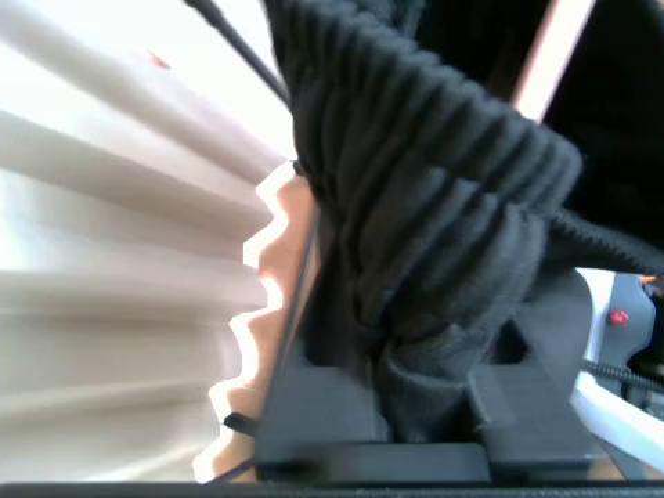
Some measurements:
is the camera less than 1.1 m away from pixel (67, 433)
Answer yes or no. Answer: Yes.
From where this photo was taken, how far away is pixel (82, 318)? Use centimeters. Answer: It's 87.6 cm away.
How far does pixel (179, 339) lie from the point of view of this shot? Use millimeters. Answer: Maybe 1147 mm.
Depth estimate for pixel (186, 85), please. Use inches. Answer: Around 37.6 in.
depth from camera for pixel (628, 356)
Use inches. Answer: The depth is 32.2 in.
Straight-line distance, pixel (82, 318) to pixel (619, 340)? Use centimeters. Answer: The distance is about 101.7 cm.
